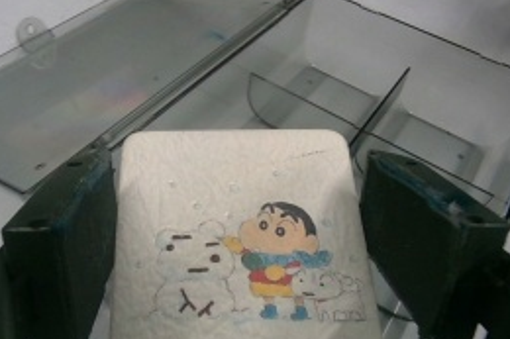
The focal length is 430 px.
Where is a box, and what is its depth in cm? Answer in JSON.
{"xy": [489, 102], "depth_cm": 20.8}
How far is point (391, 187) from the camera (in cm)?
8.4
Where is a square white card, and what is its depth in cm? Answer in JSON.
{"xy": [234, 269], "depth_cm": 8.8}
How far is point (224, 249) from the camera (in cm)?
8.9
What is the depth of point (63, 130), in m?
0.209
